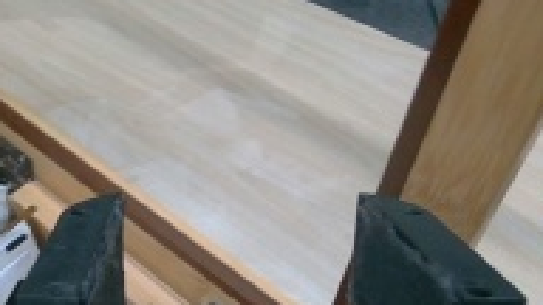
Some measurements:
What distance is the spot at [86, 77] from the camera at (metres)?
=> 0.222 m.
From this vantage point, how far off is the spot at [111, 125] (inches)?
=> 8.8 in.
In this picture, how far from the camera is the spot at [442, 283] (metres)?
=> 0.075 m.
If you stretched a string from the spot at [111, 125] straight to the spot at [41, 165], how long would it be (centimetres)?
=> 4.5 cm.
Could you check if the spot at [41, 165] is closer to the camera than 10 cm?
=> Nope.
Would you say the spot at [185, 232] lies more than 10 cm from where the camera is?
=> Yep.
